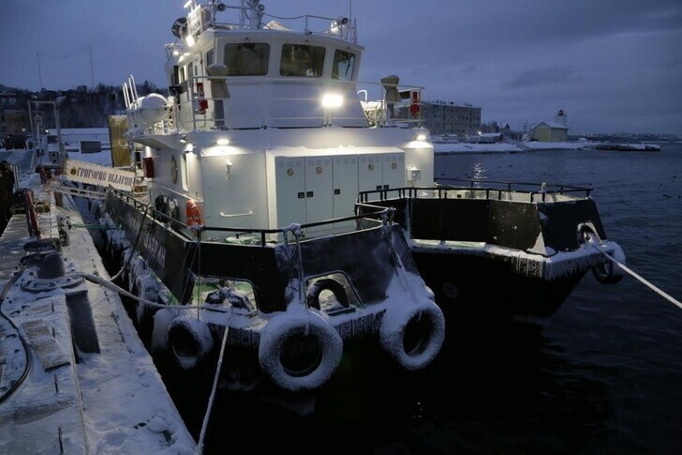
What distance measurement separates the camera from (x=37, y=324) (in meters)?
4.88

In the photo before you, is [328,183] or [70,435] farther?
[328,183]

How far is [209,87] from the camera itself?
11.2m

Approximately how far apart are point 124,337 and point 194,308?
950 millimetres

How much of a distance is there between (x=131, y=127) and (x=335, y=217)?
9916 mm

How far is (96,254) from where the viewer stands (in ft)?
38.2

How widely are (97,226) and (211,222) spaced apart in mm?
6969

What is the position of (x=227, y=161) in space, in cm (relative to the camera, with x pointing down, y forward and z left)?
(-129, 925, 224)

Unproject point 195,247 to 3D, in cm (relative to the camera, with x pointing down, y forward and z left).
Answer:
(29, 687, 213)

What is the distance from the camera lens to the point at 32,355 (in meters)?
4.37

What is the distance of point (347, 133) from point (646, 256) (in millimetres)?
12953

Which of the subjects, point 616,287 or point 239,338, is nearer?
point 239,338

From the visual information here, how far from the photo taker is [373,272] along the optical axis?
6832 millimetres

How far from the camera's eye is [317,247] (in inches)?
257

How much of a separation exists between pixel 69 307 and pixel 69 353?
3.42 ft

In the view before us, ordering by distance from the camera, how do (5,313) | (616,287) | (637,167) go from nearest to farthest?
(5,313) → (616,287) → (637,167)

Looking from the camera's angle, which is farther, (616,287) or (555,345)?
(616,287)

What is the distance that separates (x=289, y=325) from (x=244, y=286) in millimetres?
2535

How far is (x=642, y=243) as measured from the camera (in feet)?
63.5

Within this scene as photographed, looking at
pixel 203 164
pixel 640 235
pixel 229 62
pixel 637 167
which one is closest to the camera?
pixel 203 164

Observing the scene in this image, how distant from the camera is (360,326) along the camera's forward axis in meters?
6.43

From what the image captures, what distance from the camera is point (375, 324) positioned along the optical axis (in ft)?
21.5

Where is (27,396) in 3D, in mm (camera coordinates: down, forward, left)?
(1363, 3803, 2533)
